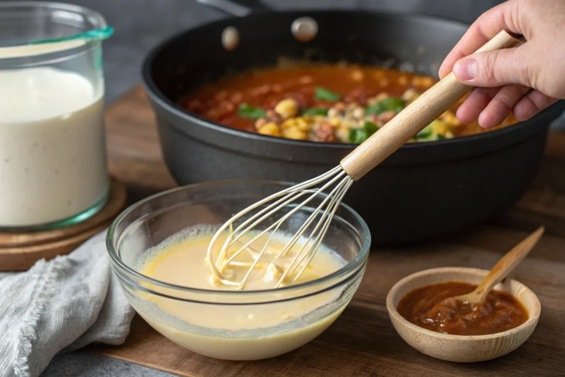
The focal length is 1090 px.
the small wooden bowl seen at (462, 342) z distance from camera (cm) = 67
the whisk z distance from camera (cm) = 71
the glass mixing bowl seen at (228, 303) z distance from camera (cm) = 63
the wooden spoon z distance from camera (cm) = 72
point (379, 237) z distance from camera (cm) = 80
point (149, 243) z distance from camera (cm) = 75
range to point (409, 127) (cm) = 67
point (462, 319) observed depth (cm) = 70
